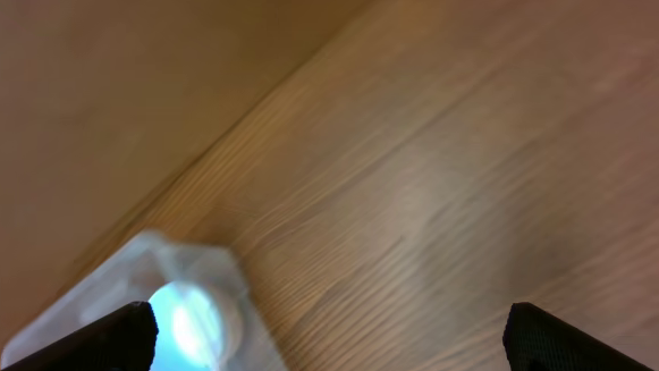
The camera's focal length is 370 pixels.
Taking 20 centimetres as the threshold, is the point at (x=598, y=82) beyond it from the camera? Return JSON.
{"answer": true}
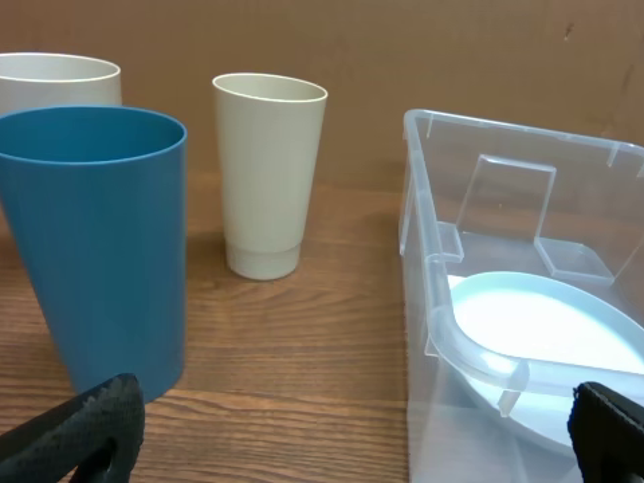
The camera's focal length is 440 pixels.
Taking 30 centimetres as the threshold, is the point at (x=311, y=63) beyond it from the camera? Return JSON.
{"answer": true}
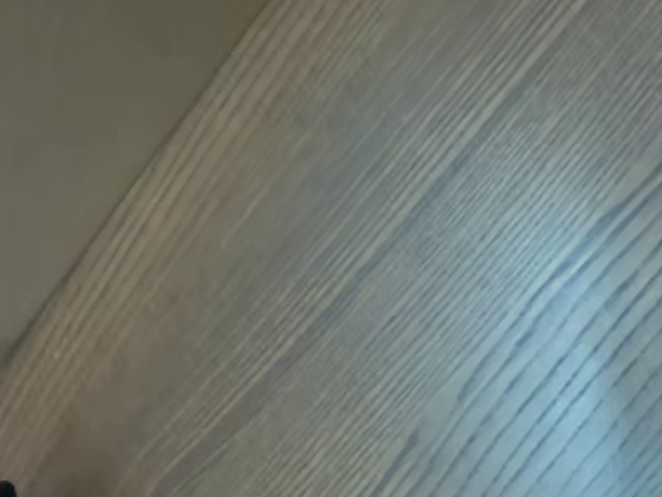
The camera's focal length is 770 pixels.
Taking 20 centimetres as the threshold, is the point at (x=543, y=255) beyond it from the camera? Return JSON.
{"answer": true}
